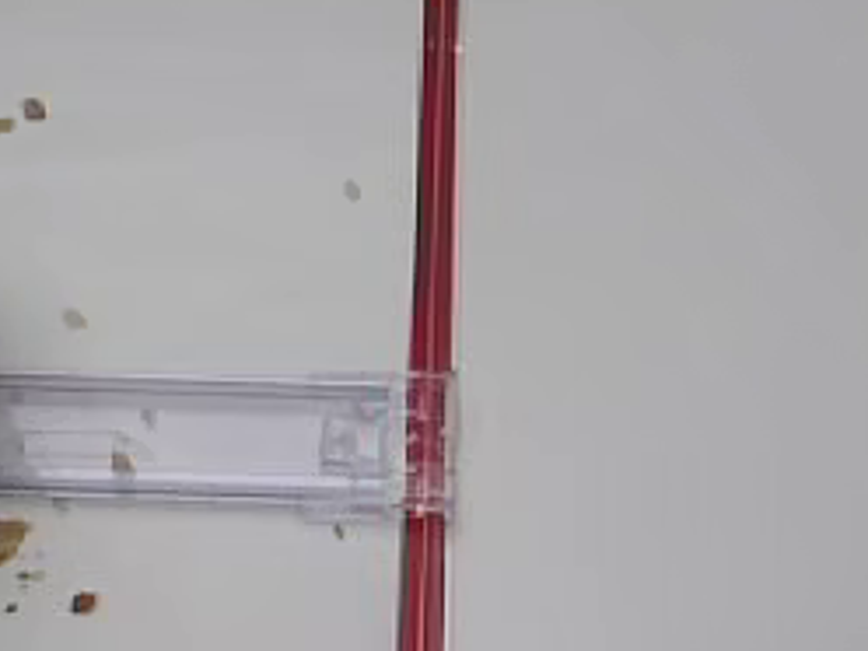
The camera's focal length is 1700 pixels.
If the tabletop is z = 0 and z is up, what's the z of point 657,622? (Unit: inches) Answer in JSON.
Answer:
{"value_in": 0.0}
